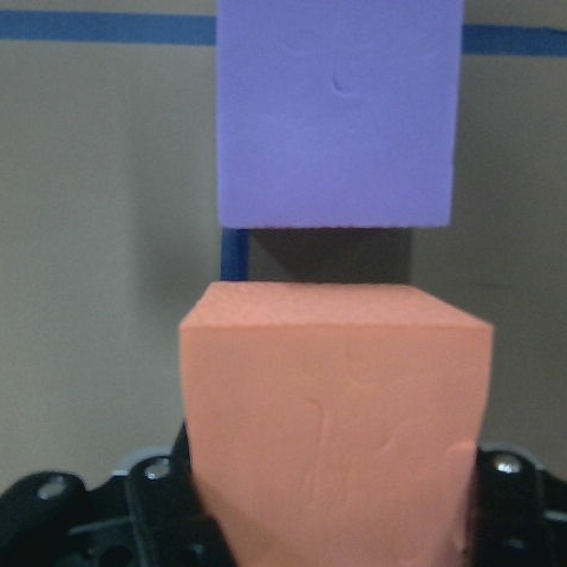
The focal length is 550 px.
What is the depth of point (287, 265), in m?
0.205
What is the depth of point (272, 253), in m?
0.205
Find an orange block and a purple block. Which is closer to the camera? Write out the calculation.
Orange block: pixel (332, 414), depth ≈ 10.9 cm
Purple block: pixel (338, 112), depth ≈ 13.7 cm
Depths: 10.9 < 13.7
Closer: orange block
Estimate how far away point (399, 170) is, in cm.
13.9
